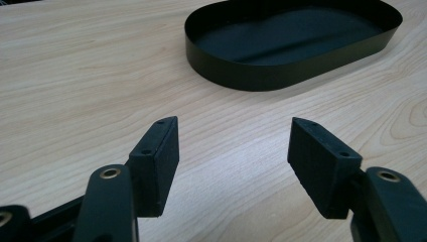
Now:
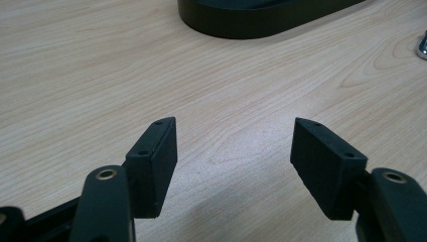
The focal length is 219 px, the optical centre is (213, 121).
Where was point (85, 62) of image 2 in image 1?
[83, 107]
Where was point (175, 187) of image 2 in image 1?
out of view
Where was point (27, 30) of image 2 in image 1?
[27, 64]
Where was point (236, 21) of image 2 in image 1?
[246, 74]
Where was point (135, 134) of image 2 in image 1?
hidden
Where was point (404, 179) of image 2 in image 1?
on the gripper
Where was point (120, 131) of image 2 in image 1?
hidden
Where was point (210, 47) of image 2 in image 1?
[218, 99]
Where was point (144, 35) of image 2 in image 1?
[148, 79]
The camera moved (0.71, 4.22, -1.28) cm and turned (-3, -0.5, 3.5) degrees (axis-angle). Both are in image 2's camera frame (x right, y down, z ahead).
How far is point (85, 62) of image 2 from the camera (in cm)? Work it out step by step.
Same point in image 1: (83, 107)
Lens distortion: small
With the camera's turn undone = (83, 107) rotated by (3, 0.5, -3.5) degrees = (84, 103)
Shift in y = 103 − 62 = 41 px
Pixels from centre = 103 − 121 = -18 px
Depth = (focal length × move down − pixels from centre × move ahead) / shift = (219 × 4.22 − (-18) × (-1.28)) / 41 = (924.18 − 23.04) / 41 = 901.14 / 41 = 22.0 cm
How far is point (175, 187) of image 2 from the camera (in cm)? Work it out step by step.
Same point in image 1: out of view, so can't triangulate
Depth ≈ 13.2 cm
